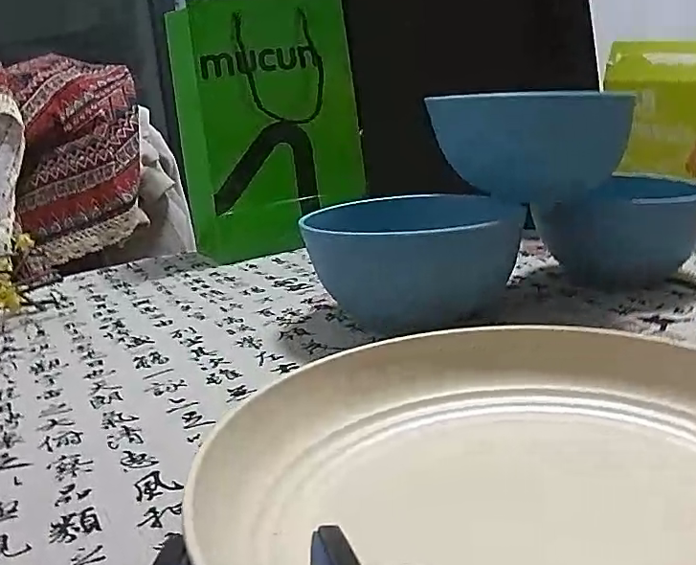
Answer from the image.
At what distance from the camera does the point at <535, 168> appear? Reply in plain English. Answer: Seen from the camera, the point at <535, 168> lies at a depth of 449 millimetres.
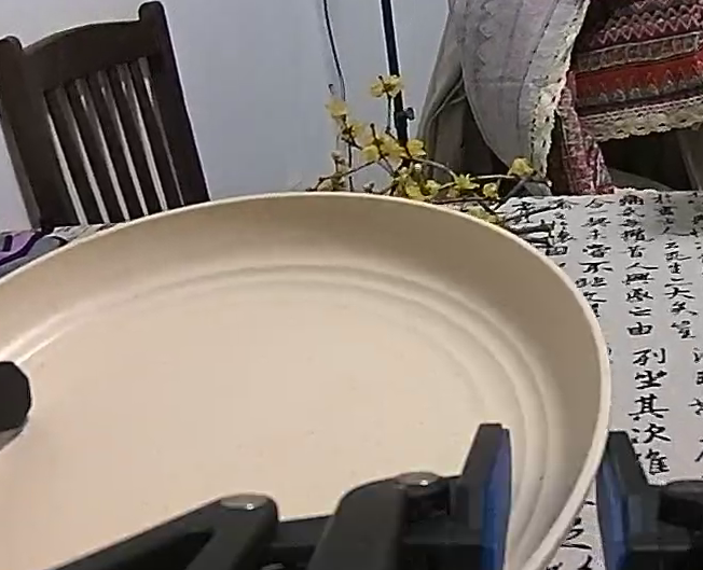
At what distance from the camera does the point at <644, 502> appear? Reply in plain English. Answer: Seen from the camera, the point at <644, 502> lies at a depth of 97 millimetres.
